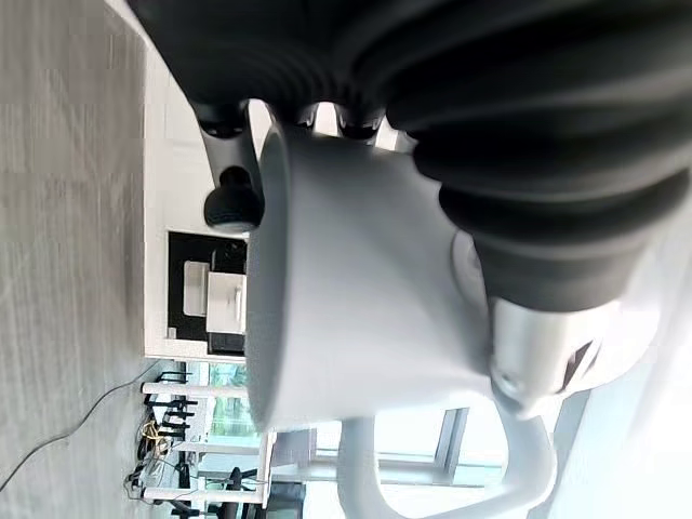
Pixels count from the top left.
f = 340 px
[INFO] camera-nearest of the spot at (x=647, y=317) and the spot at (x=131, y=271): the spot at (x=647, y=317)
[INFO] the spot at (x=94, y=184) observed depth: 123.5 cm
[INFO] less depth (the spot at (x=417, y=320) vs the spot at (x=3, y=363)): the spot at (x=417, y=320)
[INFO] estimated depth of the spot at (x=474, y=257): 9.1 cm
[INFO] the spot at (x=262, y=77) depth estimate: 7.4 cm
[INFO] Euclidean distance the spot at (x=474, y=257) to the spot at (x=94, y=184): 154.1 cm
